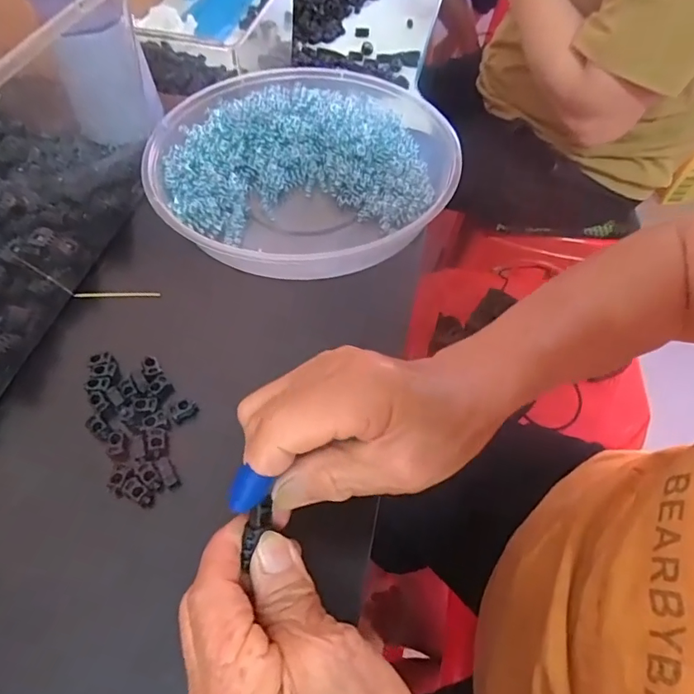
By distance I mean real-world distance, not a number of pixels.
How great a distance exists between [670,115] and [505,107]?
0.21 m

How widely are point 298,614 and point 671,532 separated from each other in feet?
0.58

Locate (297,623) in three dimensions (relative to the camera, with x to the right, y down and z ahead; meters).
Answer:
(-0.018, 0.102, 0.183)

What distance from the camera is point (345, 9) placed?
2.587ft

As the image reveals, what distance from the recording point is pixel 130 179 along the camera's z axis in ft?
1.30

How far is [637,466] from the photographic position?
1.063 ft

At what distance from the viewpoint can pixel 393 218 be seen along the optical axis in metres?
0.38

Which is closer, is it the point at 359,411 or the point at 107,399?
the point at 359,411

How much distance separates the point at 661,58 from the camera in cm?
50.5

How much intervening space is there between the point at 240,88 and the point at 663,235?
13.79 inches

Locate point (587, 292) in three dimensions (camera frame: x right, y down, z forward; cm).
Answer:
(13.6, -3.1, 28.0)

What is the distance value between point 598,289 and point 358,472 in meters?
0.18

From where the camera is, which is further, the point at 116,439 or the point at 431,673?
the point at 431,673

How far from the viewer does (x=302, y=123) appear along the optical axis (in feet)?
1.38

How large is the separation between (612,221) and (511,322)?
25.41 inches

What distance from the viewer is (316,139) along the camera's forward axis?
0.42 meters

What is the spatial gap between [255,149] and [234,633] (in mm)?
357

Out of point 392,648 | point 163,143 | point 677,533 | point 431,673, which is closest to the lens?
point 677,533

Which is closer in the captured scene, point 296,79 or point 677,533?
point 677,533

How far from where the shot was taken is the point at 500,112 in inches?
28.58

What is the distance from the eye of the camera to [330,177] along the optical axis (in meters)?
0.41

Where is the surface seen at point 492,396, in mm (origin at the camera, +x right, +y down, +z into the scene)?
(66, 22, 226)

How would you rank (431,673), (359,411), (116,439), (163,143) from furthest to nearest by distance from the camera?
(431,673) → (163,143) → (116,439) → (359,411)
